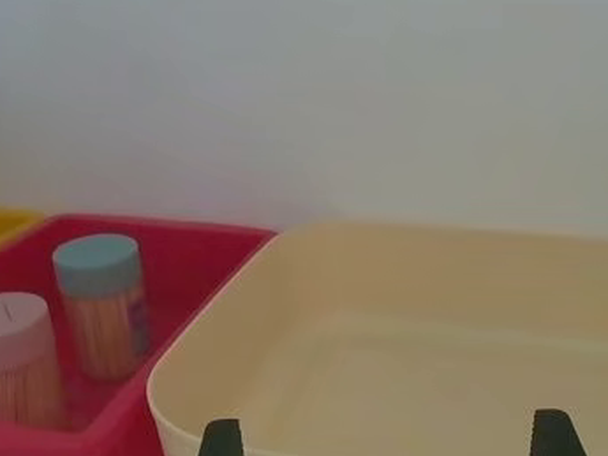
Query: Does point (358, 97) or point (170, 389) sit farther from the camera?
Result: point (358, 97)
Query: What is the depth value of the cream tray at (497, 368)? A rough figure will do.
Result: ~44 cm
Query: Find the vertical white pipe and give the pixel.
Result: This image doesn't seem to have a vertical white pipe in it.
